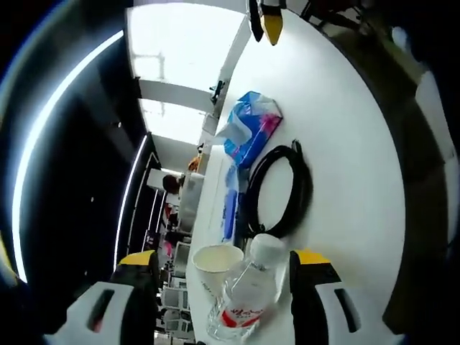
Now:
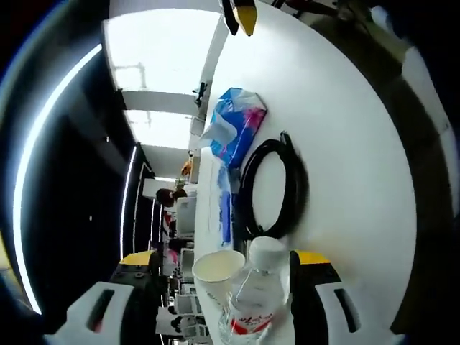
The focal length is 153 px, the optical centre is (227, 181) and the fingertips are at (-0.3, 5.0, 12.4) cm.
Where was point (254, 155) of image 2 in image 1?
[265, 158]
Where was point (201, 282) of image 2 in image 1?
[199, 271]
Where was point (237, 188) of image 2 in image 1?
[245, 188]
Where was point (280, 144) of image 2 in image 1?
[291, 151]
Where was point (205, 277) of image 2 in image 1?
[203, 267]
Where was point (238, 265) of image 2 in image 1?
[237, 259]
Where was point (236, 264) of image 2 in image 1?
[234, 258]
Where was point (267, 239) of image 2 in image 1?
[269, 237]
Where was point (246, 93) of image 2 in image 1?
[264, 98]
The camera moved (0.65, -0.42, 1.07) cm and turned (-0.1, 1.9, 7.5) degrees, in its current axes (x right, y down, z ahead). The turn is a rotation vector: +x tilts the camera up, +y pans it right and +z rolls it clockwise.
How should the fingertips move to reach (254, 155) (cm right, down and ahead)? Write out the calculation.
In image 1: (265, 158)
Lens distortion: small
With the camera's turn undone = (265, 158) rotated by (0.1, -1.9, -7.5) degrees = (256, 153)
Shift in x = 256 - 254 = 2 px, too small to triangulate
Estimated depth ≈ 21.8 cm
Right of the camera ≈ 3.8 cm
Down from the camera ≈ -3.9 cm
From the fingertips = (right, down, depth) - fingertips = (3.8, -3.9, 21.8) - (-0.3, 5.0, 12.4) = (4.1, -8.9, 9.4) cm
Would closing now pinch that exact spot? no
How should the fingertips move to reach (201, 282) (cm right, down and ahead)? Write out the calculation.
In image 1: (199, 271)
Lens distortion: too large to triangulate
Estimated depth ≈ 15.3 cm
Right of the camera ≈ -3.2 cm
Down from the camera ≈ 12.0 cm
From the fingertips = (right, down, depth) - fingertips = (-3.2, 12.0, 15.3) - (-0.3, 5.0, 12.4) = (-2.9, 7.0, 2.9) cm
Would closing now pinch that exact spot? no
